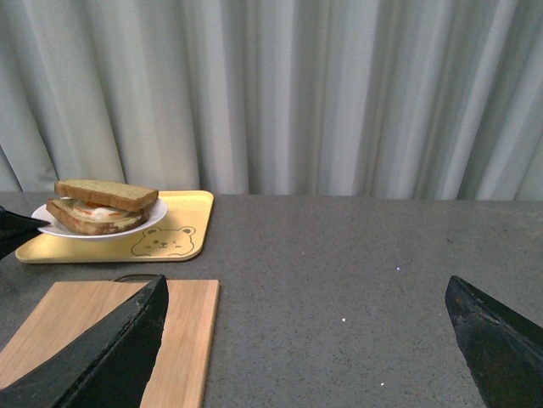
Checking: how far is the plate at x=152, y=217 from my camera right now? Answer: 55.9 cm
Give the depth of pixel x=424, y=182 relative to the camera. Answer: 76.9 cm
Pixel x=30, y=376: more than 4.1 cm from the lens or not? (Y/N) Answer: Y
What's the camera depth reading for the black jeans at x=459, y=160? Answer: black jeans not visible
